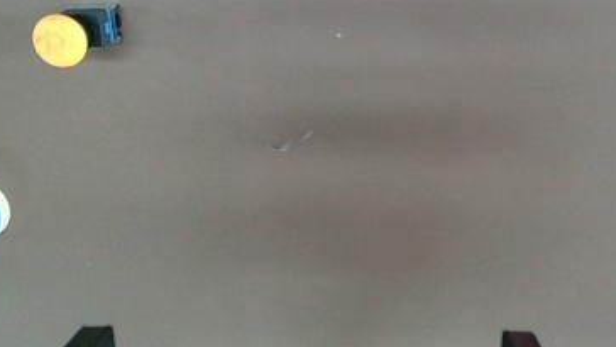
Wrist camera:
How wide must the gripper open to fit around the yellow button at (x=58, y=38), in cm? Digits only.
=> 3.9
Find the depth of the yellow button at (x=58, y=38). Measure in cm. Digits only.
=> 46.1
